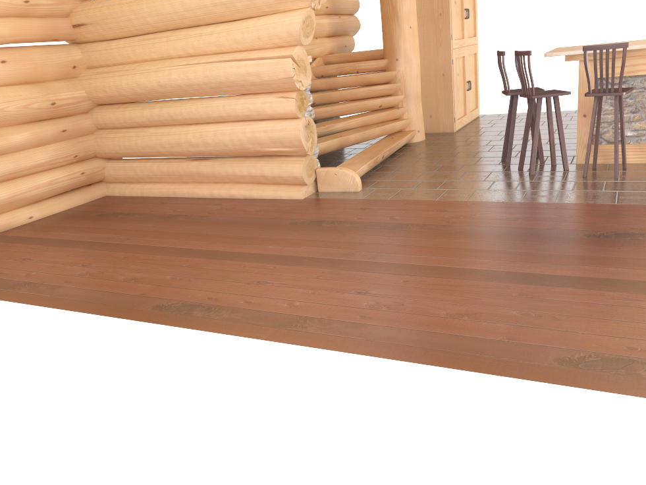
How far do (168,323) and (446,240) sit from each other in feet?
7.50

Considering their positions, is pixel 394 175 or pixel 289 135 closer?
pixel 289 135

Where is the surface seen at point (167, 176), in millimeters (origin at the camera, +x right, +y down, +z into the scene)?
(-1971, -831, 7428)

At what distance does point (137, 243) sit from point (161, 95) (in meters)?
2.26

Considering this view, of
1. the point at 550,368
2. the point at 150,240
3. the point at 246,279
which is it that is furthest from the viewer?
the point at 150,240

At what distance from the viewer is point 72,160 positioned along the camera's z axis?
7505mm

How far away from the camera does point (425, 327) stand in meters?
3.38

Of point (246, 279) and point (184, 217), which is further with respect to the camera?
point (184, 217)

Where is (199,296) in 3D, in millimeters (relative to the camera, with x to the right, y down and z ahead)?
(-890, 386, 4202)

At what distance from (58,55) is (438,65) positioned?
566cm

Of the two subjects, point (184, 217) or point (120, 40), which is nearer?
point (184, 217)

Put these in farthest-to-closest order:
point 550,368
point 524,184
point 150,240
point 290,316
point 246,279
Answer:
point 524,184, point 150,240, point 246,279, point 290,316, point 550,368

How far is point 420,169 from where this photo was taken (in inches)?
289

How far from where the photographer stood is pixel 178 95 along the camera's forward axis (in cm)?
692

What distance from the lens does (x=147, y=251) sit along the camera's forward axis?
5.35 metres

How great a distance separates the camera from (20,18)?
678 cm

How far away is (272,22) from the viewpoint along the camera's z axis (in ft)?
20.2

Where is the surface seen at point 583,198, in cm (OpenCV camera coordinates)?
(243, -41, 542)

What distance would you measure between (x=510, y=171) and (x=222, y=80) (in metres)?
3.42

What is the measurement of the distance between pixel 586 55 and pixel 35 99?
6056 millimetres

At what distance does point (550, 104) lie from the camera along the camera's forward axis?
6.50 metres

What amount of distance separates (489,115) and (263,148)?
610cm

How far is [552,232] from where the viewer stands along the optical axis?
15.3 ft
